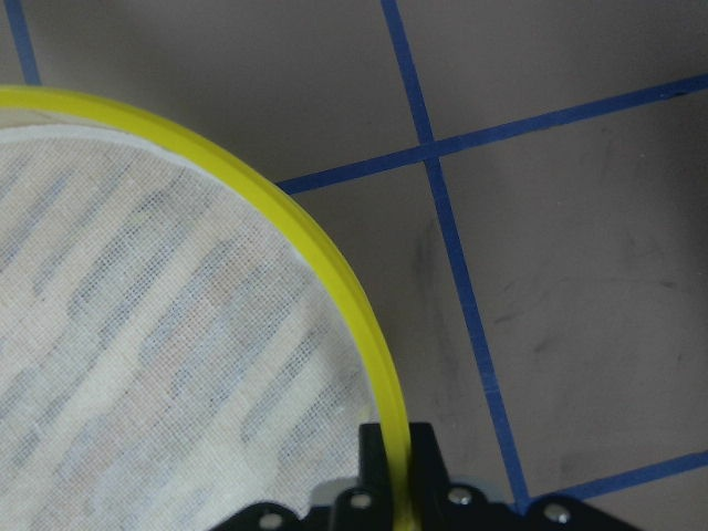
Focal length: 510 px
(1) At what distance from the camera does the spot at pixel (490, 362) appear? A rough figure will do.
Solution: 33 cm
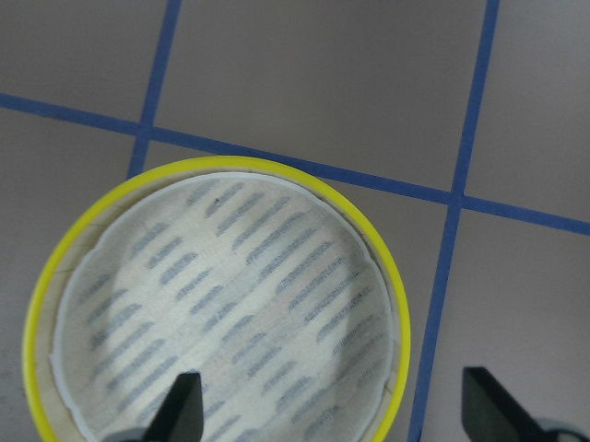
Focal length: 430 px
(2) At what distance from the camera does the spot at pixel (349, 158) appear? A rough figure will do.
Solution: 32 cm
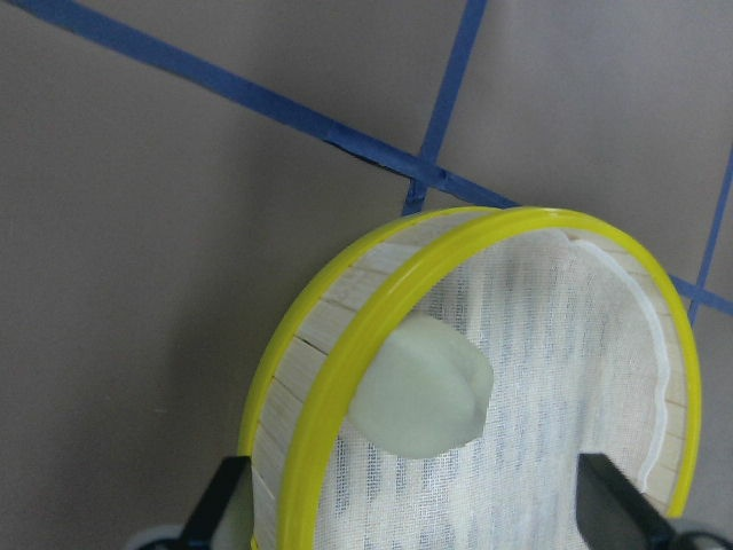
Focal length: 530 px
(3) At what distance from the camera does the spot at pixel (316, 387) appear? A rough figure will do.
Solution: 17 cm
